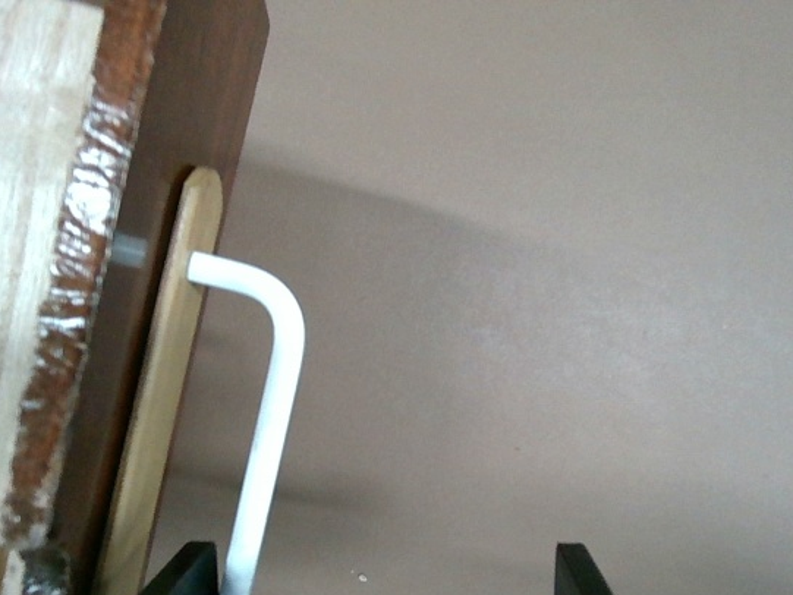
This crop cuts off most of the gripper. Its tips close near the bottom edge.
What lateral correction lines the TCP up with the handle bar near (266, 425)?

From here, 1.1 in left.

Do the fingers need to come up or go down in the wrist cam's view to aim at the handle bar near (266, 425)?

Up, in the camera frame.

